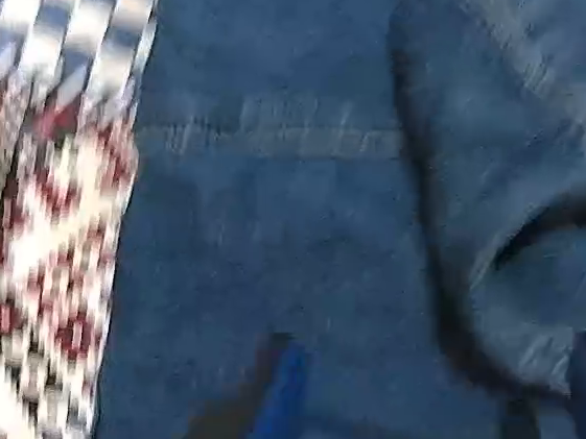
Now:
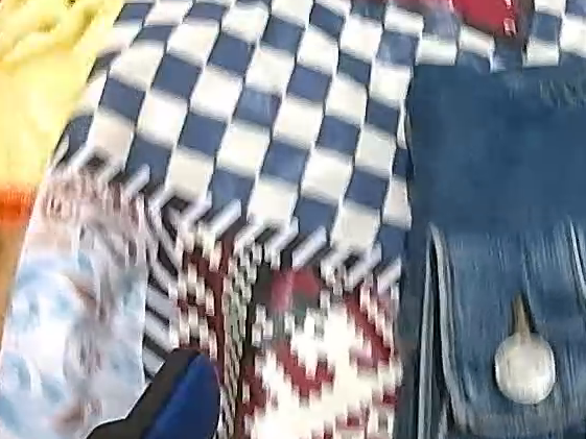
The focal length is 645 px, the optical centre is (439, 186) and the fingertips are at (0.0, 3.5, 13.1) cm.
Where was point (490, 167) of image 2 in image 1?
[226, 0]
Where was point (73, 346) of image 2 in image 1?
out of view
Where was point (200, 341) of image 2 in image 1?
out of view
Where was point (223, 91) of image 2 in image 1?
out of view
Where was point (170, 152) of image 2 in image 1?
out of view
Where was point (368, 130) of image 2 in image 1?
out of view
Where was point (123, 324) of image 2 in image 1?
out of view
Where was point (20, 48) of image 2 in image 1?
out of view
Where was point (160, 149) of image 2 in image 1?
out of view
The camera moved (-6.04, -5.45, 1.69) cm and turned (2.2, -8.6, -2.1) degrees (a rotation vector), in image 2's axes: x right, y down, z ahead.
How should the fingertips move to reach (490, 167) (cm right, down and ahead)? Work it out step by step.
Same point in image 1: (226, 0)
Lens distortion: too large to triangulate
Depth ≈ 21.9 cm
Right of the camera = (x - centre x) × depth / focal length = (490 - 439) × 21.9 / 645 = 1.7 cm
Down from the camera = (y - centre y) × depth / focal length = (167 - 186) × 21.9 / 645 = -0.6 cm
Offset = (right, down, depth) - fingertips = (1.7, -0.6, 21.9) - (0.0, 3.5, 13.1) = (1.7, -4.1, 8.8) cm
Would the fingertips close on that exact spot? no
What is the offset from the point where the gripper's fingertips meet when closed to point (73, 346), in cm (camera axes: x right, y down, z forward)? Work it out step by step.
Same point in image 1: out of view, so can't triangulate
Depth ≈ 14.7 cm
Right of the camera ≈ -9.7 cm
Down from the camera ≈ 4.3 cm
Offset = (right, down, depth) - fingertips = (-9.7, 4.3, 14.7) - (0.0, 3.5, 13.1) = (-9.7, 0.8, 1.6) cm
Would the fingertips close on that exact spot? no
